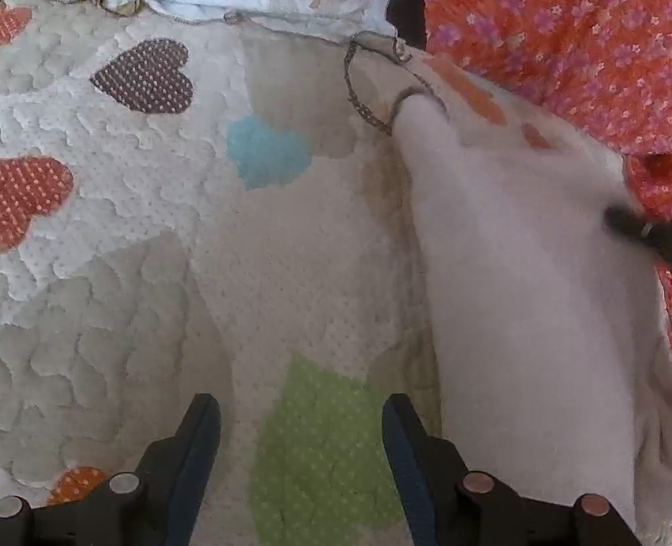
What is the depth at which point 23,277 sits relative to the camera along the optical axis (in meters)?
0.146

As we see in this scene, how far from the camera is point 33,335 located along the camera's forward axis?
5.40 inches

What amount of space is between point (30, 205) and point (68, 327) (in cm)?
7.3

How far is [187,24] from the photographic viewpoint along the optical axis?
0.853 feet

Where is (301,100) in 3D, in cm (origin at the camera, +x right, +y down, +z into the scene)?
(-2.2, -12.1, 26.8)

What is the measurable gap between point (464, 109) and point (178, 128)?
264mm

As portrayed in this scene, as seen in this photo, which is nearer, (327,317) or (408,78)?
(327,317)

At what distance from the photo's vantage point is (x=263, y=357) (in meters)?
0.174

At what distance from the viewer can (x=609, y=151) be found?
0.538 meters

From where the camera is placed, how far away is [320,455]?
16.2 cm

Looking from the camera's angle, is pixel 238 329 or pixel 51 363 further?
pixel 238 329

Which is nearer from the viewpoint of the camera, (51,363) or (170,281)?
(51,363)

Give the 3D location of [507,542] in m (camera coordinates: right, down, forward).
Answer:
(0.032, 0.047, 0.056)

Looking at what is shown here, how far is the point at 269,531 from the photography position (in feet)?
0.451

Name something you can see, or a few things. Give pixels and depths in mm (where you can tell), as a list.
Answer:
- heart-patterned quilt (94,264): 163 mm
- pale pink garment (526,303)

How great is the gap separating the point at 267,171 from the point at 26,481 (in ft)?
0.651

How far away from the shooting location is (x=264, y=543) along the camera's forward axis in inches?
5.27

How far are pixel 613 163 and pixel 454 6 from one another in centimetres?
35.9
